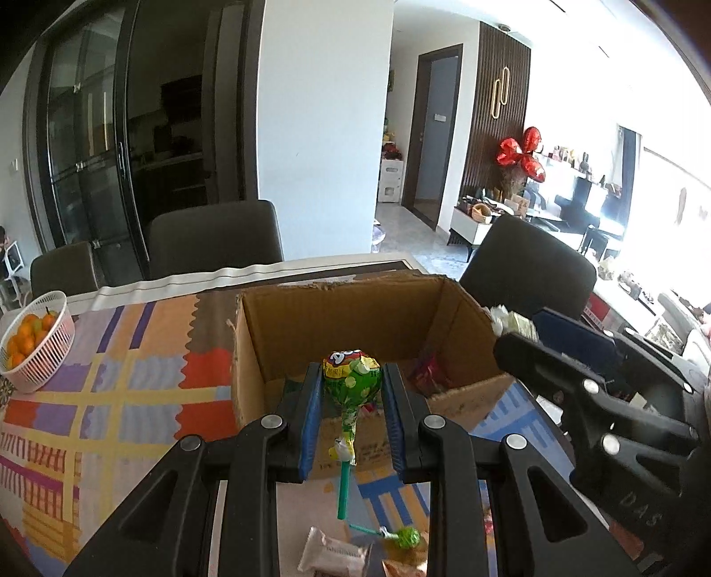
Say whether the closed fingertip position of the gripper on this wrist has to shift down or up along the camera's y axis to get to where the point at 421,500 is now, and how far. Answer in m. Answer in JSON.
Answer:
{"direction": "down", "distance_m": 0.178}

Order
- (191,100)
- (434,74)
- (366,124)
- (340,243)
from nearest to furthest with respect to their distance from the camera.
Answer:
(366,124)
(340,243)
(191,100)
(434,74)

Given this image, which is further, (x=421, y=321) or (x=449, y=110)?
(x=449, y=110)

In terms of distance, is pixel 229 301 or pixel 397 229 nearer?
pixel 229 301

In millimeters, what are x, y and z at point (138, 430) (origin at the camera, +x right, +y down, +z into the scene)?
(-281, 169, 246)

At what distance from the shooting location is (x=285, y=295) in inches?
10.30

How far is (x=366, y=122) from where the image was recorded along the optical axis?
109.0 centimetres

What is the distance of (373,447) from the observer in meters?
0.202

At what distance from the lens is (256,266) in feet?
1.898

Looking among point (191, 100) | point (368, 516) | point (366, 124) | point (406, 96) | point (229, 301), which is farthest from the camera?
point (406, 96)

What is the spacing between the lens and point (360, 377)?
0.107 m

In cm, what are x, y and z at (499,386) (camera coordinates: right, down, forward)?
(12.2, 7.0, 19.5)

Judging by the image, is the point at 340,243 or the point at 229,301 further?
the point at 340,243

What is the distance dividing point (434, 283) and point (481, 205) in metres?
2.170

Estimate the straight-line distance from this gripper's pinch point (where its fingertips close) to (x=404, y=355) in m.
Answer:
0.255

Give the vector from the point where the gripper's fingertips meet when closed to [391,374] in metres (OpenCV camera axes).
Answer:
(0.017, -0.004, -0.021)

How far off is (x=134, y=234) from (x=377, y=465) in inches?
63.54

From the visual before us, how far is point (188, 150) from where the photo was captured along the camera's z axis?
250.0 cm

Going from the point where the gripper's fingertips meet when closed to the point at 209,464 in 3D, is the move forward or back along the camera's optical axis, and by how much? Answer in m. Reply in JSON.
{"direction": "back", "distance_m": 0.067}

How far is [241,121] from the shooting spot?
3.139 feet

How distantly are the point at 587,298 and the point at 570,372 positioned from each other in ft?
2.127

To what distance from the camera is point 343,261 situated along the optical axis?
61.8 cm

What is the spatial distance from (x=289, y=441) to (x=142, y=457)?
0.316 m

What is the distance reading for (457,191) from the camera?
89.16 inches

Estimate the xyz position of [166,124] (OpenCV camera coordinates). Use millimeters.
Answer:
(-2240, -2141, 2202)

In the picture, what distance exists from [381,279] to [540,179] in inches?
101.32

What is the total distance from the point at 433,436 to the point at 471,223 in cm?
237.7
